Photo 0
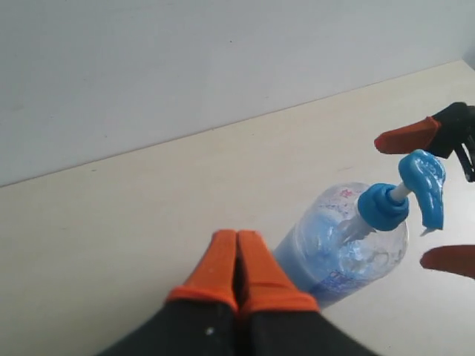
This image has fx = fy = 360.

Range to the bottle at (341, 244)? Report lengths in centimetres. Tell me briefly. Around 31.0 centimetres.
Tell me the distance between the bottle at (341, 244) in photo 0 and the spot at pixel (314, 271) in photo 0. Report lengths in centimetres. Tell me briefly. Around 4.2 centimetres, point to point.
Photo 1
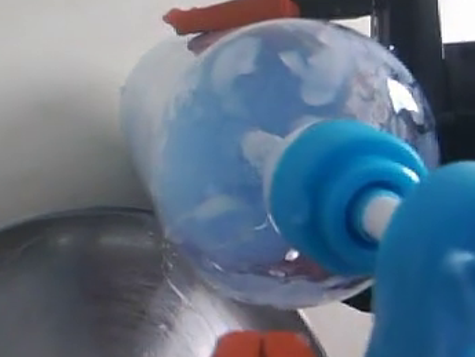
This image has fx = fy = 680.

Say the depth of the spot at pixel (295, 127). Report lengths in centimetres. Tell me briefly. About 15.6 centimetres from the camera.
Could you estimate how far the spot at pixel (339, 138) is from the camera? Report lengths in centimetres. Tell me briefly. Around 12.8 centimetres.
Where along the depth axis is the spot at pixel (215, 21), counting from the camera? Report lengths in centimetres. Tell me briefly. The depth is 23.8 centimetres.
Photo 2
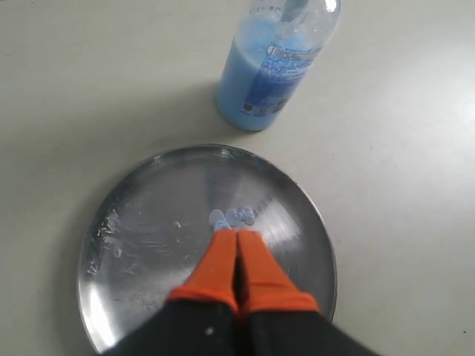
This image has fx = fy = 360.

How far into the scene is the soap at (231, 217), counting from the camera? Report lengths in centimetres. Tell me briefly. 40.1 centimetres.
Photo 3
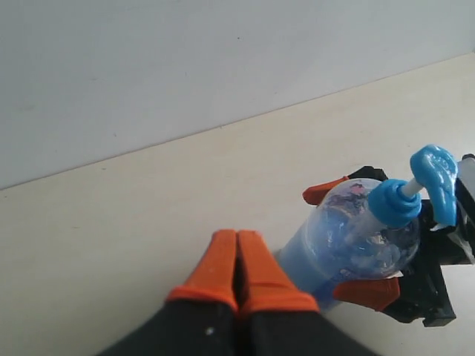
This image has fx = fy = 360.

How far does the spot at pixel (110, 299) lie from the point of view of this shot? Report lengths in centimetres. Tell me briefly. Roughly 39.9 centimetres from the viewpoint.
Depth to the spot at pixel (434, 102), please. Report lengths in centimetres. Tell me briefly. It's 69.8 centimetres away.
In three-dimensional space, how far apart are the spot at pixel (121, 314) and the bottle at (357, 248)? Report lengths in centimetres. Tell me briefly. Estimated: 25.5 centimetres.
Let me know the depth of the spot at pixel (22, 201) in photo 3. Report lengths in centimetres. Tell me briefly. Maybe 44.1 centimetres.
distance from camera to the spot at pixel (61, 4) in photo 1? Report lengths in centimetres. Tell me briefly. 35.3 centimetres or so.
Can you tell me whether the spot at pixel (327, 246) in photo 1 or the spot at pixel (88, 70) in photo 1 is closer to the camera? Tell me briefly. The nearer one is the spot at pixel (327, 246) in photo 1.
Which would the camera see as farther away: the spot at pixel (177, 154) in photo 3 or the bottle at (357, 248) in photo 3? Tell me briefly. It would be the spot at pixel (177, 154) in photo 3.
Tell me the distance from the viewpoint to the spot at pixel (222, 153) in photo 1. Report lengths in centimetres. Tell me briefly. 16.2 centimetres or so.
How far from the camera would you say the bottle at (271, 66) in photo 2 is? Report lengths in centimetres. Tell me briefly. Estimated at 34.8 centimetres.
